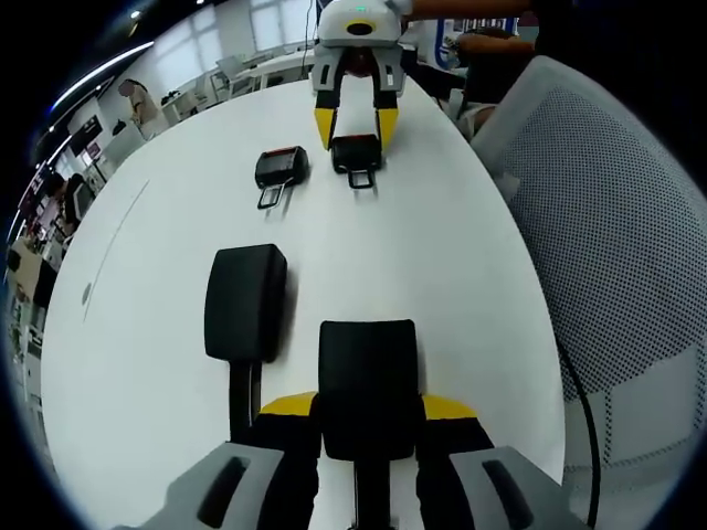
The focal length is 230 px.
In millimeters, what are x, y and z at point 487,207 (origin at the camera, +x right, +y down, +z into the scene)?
(127, -76, 205)

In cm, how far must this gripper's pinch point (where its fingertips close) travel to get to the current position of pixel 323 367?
3.0

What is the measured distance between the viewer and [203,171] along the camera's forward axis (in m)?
0.258

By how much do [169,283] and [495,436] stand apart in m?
0.309

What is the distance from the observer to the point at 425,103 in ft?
1.108

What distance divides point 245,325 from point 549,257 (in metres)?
0.265

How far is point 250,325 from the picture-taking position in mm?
130

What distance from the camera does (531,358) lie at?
13.8 cm

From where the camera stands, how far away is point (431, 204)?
20.5 cm

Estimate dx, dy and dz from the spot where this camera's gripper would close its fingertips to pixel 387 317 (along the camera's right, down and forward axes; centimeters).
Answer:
(1.3, -3.4, 4.2)

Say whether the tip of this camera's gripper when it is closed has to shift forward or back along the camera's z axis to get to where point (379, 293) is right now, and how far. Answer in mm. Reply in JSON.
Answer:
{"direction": "forward", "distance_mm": 50}

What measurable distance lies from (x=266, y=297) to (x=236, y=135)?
352 millimetres

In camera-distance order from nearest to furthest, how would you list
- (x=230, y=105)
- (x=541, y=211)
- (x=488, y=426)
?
(x=488, y=426) → (x=541, y=211) → (x=230, y=105)

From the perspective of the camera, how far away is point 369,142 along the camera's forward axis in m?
0.211

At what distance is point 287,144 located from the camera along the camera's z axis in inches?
10.51

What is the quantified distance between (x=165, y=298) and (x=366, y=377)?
0.676ft

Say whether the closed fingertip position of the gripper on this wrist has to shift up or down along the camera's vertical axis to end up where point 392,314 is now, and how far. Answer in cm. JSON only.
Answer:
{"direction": "up", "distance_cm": 3.6}

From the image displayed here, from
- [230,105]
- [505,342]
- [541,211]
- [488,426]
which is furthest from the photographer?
[230,105]

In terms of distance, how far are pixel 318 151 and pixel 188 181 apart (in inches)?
8.12

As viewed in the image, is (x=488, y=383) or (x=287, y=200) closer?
(x=488, y=383)

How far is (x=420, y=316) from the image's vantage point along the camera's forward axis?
157mm

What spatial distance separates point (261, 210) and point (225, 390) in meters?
0.166

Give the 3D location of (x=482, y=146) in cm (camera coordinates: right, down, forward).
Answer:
(16.1, -18.3, 24.6)

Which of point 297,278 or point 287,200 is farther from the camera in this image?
point 287,200

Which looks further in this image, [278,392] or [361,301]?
[361,301]

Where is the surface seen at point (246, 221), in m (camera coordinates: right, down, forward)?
(-0.113, -0.059, 0.202)

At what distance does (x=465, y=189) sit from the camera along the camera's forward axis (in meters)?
0.216
